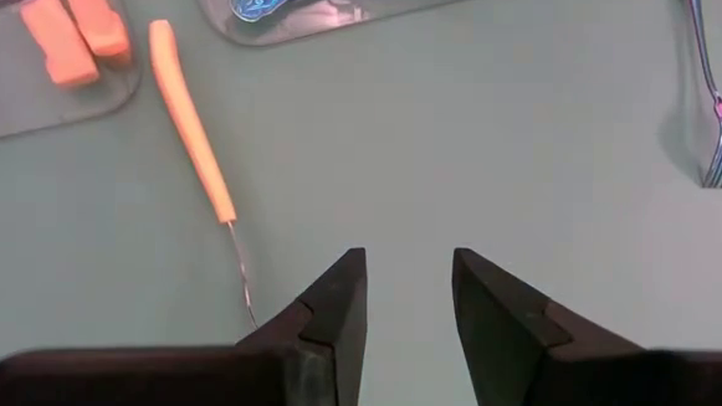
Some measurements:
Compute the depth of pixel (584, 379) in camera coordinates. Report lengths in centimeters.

5.0 cm.

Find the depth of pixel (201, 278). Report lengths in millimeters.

215 mm.

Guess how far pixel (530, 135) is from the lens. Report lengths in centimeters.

27.6 cm.

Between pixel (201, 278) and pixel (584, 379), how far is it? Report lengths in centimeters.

20.0 cm.

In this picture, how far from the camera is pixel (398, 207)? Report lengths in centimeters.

24.6 cm.

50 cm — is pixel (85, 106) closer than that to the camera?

Yes.

